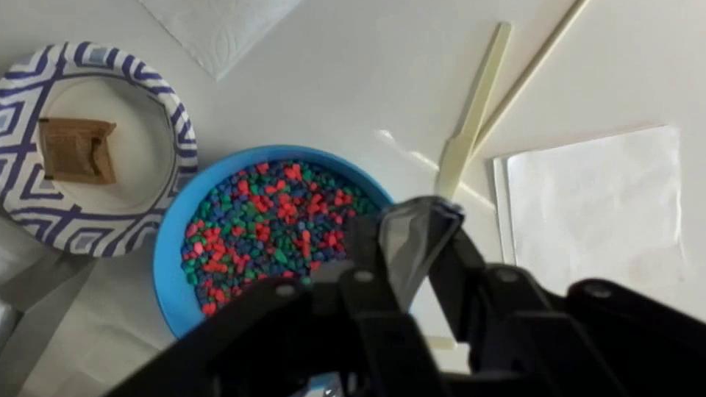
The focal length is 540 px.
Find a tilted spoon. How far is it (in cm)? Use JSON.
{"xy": [415, 240], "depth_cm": 15.4}
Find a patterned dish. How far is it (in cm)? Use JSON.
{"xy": [83, 238], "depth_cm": 38.9}
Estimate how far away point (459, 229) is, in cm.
15.7
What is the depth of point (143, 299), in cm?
44.0
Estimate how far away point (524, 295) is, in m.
0.12
